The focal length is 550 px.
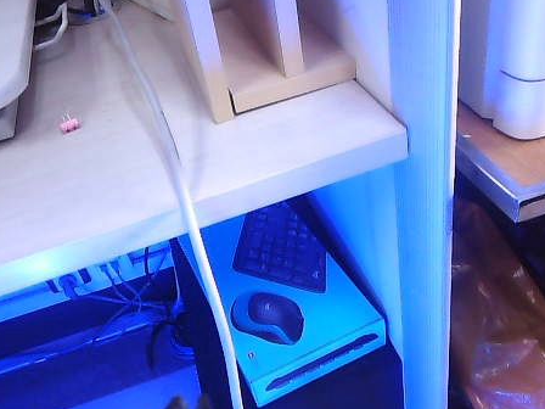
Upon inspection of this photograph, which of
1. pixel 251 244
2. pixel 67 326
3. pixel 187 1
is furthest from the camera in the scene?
pixel 67 326

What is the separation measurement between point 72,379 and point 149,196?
0.98m

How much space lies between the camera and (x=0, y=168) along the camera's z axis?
0.43 m

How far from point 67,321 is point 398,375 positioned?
883 mm

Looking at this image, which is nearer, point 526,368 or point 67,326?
point 526,368

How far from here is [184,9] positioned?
40.8cm

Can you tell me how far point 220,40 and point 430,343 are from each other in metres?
0.35

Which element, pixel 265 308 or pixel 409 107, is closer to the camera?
pixel 409 107

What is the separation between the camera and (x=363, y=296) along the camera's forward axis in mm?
627

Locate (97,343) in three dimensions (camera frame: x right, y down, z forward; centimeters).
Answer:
(-40.1, 32.0, 126.7)

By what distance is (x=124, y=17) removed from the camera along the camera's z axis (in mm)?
667

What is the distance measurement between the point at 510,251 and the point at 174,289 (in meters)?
0.74

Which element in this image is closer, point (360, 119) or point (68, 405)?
point (360, 119)

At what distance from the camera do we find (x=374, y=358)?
2.028ft

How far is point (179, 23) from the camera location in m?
0.48

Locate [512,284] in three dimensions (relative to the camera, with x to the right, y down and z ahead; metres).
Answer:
(0.352, 0.116, 0.839)

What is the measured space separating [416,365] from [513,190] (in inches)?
10.08

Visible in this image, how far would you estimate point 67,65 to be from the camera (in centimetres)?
58.0

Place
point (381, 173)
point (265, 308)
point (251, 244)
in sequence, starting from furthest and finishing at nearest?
point (251, 244) → point (265, 308) → point (381, 173)

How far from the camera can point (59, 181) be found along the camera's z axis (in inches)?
16.14

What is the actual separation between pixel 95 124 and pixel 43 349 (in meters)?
0.97

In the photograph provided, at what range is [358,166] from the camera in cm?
39.9

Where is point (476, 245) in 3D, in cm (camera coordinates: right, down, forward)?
(31.8, 6.3, 88.7)
